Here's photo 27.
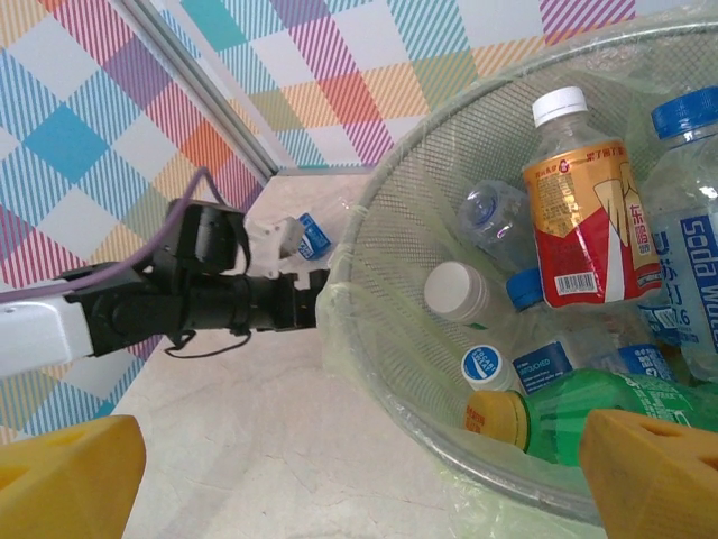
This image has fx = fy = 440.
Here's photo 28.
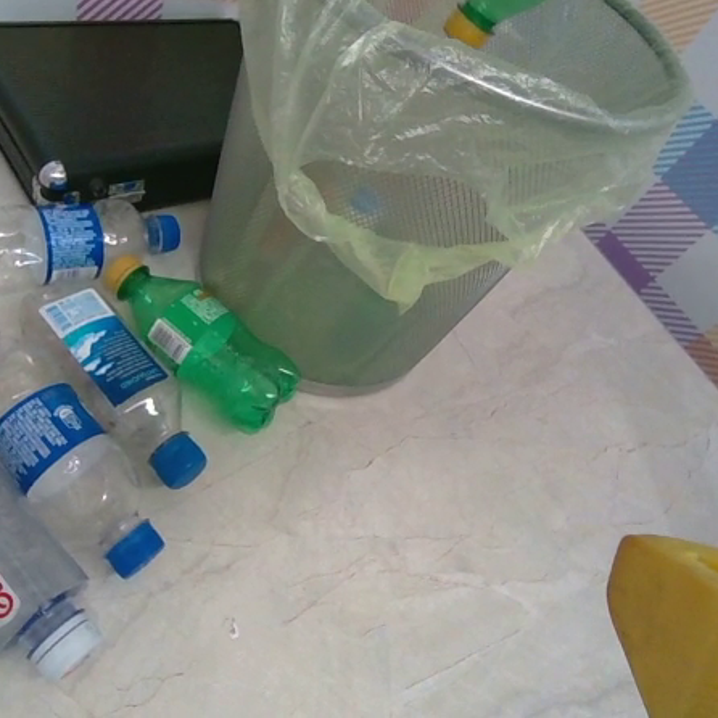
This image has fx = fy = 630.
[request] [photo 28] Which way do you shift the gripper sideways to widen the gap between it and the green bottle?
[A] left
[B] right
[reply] B
